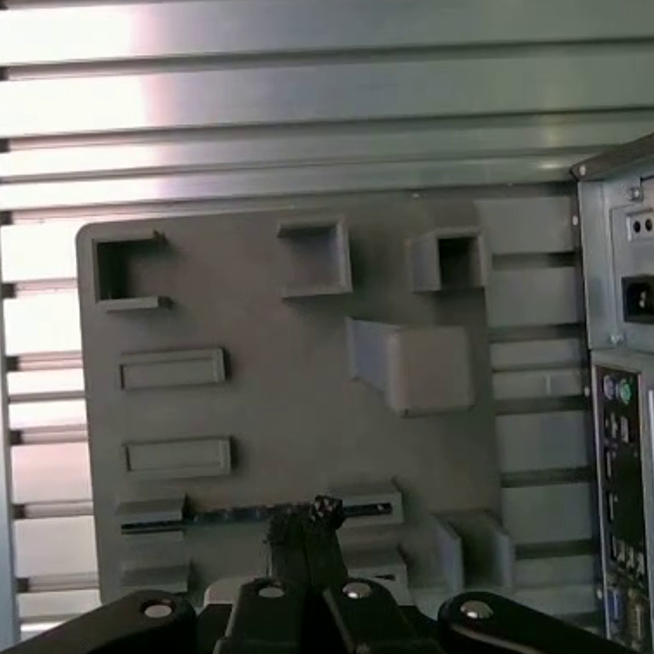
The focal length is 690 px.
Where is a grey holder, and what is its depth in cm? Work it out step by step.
Location: (419, 365)
Edges: (410, 327), (410, 416)
Apparent span = 416 - 327 = 89 px
Actual span ≈ 2.9 cm
Distance from the camera = focal length · actual span / apparent span = 690 · 2.9 / 89 = 22.5 cm
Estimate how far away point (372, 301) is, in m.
0.369
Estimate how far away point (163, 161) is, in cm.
37.5
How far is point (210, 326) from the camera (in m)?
0.365
